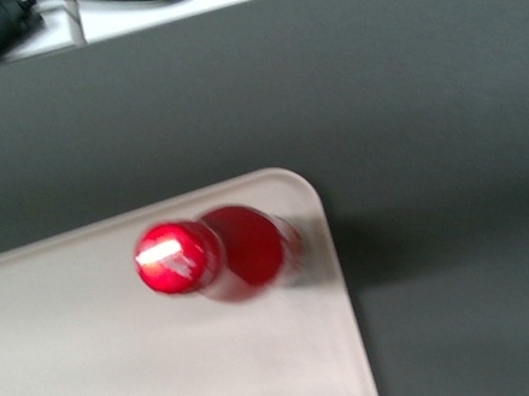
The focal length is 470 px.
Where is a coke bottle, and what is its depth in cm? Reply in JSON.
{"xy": [219, 255], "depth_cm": 18.5}
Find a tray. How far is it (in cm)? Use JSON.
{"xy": [106, 371], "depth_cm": 35.4}
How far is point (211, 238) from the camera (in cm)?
18.2
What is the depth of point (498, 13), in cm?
32.2
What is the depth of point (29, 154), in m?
0.352
